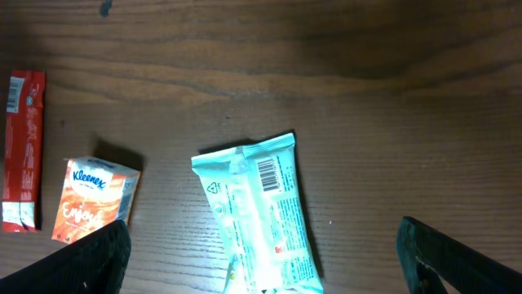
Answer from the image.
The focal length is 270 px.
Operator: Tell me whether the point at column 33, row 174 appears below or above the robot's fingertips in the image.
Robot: above
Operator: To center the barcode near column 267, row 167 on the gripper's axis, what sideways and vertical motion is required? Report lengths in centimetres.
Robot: 0.6 centimetres right; 3.0 centimetres down
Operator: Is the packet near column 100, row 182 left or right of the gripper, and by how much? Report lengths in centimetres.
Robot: 12.8 centimetres left
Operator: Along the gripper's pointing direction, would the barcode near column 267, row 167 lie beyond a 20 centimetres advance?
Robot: no
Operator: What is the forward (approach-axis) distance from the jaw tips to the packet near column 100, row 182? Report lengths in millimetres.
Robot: 108 millimetres
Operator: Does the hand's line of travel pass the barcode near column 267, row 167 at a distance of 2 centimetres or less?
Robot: no
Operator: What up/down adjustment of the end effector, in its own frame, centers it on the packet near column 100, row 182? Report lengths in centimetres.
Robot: 4.3 centimetres down
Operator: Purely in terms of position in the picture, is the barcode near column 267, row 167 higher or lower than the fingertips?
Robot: higher
